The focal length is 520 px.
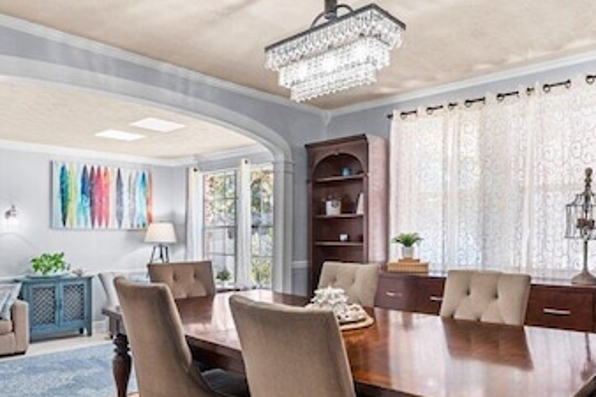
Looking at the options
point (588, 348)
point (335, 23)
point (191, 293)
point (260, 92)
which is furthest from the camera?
point (260, 92)

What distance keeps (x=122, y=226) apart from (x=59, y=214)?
0.89 metres

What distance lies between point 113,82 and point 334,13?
6.84 feet

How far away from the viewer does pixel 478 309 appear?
8.72ft

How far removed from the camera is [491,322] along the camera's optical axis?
257 centimetres

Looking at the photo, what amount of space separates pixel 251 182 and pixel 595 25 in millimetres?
4958

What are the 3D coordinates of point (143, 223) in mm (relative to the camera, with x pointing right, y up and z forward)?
(-2253, -401, 8021)

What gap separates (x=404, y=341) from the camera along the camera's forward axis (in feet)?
6.91

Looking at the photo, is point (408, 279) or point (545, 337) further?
point (408, 279)

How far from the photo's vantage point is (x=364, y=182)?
15.7 ft

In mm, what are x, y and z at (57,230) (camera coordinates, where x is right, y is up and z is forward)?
(-3100, -450, 7158)

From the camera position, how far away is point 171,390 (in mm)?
2216

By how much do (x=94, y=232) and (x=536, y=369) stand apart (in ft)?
22.6

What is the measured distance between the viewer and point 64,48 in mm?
3666

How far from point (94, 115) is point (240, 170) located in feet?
7.87

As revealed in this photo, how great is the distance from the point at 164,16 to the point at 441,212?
2552mm

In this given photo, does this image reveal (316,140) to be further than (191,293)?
Yes

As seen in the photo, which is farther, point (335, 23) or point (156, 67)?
point (156, 67)

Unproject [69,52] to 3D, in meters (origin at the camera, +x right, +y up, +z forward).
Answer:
(-1.47, 0.94, 3.69)

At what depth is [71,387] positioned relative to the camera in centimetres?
431

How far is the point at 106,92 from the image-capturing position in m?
3.86

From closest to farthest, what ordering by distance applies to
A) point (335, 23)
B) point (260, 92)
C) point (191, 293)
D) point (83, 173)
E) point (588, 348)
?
1. point (588, 348)
2. point (335, 23)
3. point (191, 293)
4. point (260, 92)
5. point (83, 173)

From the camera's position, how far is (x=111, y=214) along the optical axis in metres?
7.67
